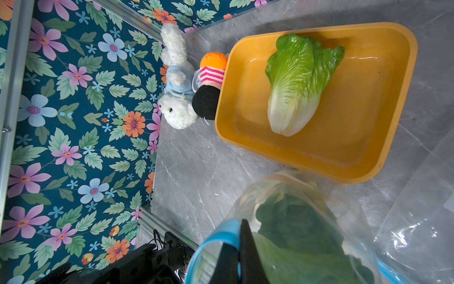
Query: Pulled directly away from the camera, would the cabbage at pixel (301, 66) lead the way ahead of the white plush bunny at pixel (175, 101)?
Result: no
Query: In which direction, leftward or rightward from the camera, would a sideways sweep of the cabbage bring it into contact with the striped doll?
Result: leftward
Query: Listing the cabbage and the white plush bunny by position from left to right, someone accidentally reversed the order. Which ended up last, the cabbage or the white plush bunny?
Result: the white plush bunny
Query: If the camera moved only as far as the white plush bunny is away, would it still fall short of the cabbage?
Result: no
